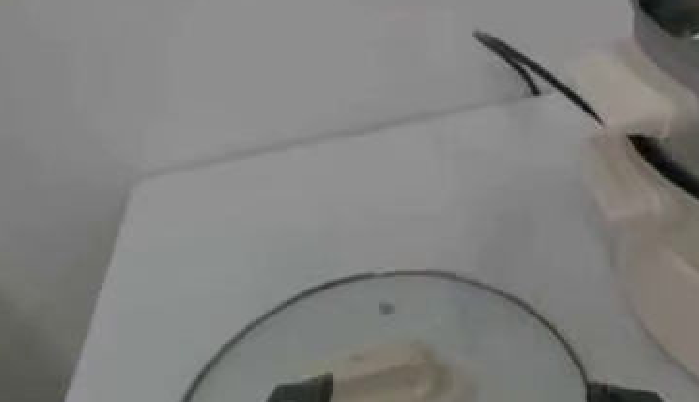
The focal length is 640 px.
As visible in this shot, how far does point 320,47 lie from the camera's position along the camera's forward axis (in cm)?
63.7

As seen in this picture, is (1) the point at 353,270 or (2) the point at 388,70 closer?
(1) the point at 353,270

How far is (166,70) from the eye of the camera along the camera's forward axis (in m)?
0.637

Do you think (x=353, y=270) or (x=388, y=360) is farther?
(x=353, y=270)

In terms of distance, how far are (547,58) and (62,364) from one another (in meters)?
0.686

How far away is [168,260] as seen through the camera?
1.883ft

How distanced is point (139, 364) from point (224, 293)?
0.270ft

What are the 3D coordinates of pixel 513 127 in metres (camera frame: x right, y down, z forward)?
(0.168, -0.075, 0.641)

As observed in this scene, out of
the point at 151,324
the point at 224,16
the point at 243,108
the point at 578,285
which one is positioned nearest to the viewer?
the point at 578,285

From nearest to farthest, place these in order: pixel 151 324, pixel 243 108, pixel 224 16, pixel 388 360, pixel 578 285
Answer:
pixel 388 360 → pixel 578 285 → pixel 151 324 → pixel 224 16 → pixel 243 108

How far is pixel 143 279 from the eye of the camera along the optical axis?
0.559 meters

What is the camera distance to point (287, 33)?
62.7cm

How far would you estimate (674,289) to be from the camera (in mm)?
356

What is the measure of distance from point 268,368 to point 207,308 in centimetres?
9.2

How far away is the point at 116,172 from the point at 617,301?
0.510 metres

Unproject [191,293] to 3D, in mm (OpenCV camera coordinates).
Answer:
(-127, 76, 532)

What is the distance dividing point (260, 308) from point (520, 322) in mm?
201

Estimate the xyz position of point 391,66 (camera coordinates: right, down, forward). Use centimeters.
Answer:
(4.5, -13.6, 65.3)

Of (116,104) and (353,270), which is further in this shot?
(116,104)

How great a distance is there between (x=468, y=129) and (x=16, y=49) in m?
0.427

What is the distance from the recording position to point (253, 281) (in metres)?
0.530

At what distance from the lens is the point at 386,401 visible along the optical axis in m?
0.376

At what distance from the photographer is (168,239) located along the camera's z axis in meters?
0.600
